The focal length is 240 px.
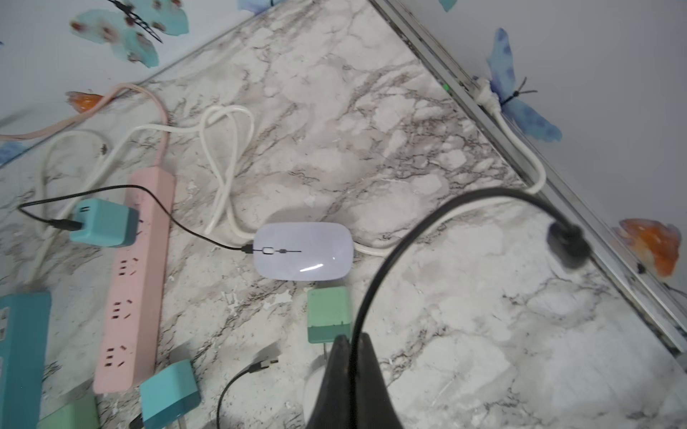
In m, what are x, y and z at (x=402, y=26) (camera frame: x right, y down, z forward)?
(0.081, -0.250, 0.344)

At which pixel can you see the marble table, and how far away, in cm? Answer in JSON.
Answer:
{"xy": [390, 111], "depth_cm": 30.8}

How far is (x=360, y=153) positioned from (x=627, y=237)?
29.9 centimetres

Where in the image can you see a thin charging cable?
[208, 240]

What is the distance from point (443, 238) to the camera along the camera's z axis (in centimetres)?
25.7

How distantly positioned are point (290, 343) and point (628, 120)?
40.4cm

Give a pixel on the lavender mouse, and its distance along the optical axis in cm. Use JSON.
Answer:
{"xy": [303, 251], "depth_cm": 24.4}

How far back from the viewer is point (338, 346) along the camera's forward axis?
0.294ft

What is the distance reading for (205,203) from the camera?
0.308 meters

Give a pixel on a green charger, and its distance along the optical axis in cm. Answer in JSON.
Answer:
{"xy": [330, 315], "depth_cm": 22.7}

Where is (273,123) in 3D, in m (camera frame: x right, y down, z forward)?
(-0.098, -0.115, 0.328)

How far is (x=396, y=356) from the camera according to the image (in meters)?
0.232

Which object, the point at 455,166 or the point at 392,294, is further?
the point at 455,166

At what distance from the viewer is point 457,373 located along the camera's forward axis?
222mm

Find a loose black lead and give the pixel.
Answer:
(483, 190)

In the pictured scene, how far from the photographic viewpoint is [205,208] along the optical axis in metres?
0.306

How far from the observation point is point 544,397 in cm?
20.9

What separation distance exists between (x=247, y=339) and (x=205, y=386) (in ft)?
0.193

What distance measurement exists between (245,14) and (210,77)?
135mm

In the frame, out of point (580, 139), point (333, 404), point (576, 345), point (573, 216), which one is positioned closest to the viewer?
point (333, 404)

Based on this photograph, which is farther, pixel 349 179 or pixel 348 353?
pixel 349 179

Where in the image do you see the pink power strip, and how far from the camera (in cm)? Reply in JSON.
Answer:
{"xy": [133, 297], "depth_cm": 25.5}

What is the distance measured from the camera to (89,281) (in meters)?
0.299
